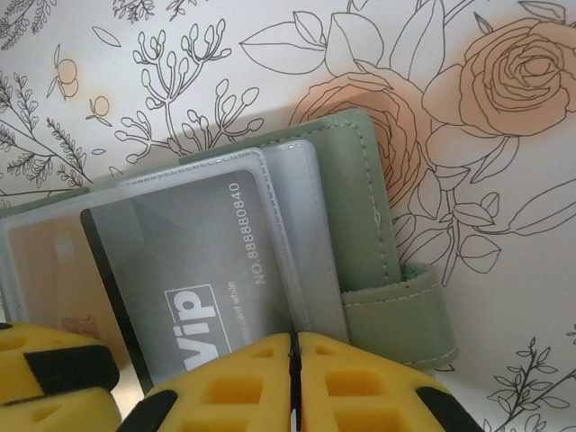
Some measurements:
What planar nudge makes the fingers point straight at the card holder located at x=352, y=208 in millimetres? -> right 14 mm, up 36 mm
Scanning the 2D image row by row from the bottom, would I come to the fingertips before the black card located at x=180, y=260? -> yes
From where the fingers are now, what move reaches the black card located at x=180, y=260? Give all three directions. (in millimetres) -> left 32 mm, up 19 mm, forward 14 mm
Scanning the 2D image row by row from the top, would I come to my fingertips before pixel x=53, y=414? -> yes
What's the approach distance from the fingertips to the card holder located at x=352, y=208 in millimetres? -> about 11 mm
